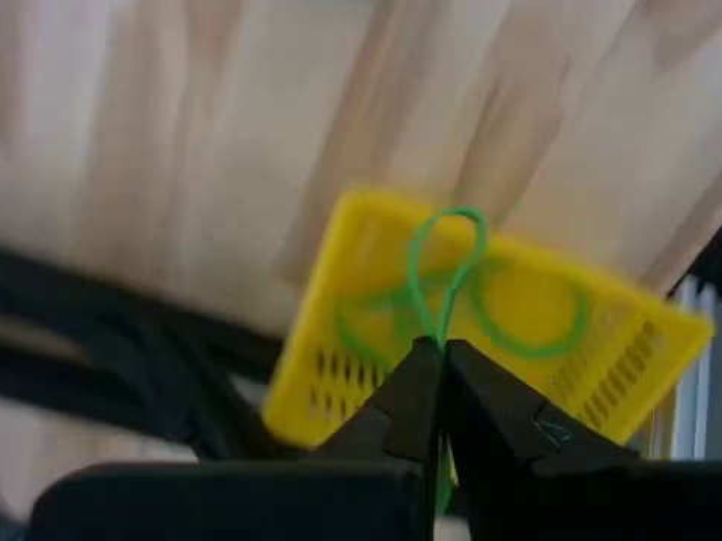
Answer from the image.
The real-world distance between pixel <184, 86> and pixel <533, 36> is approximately 138 mm.
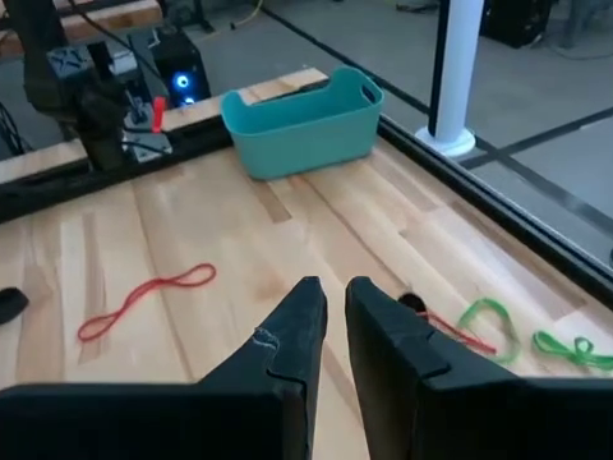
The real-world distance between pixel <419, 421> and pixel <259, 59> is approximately 3367 mm.
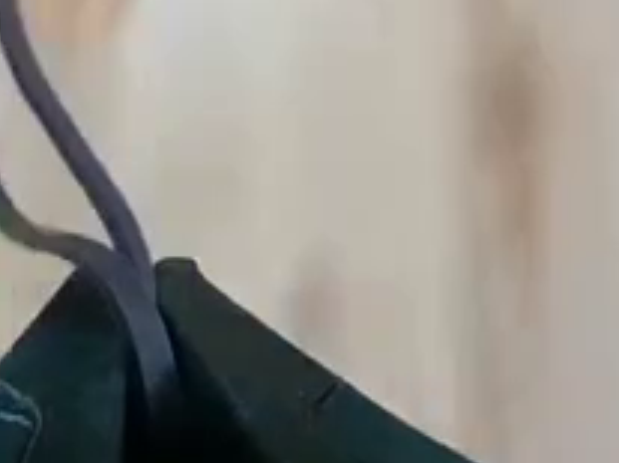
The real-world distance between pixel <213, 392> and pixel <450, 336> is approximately 185 mm.
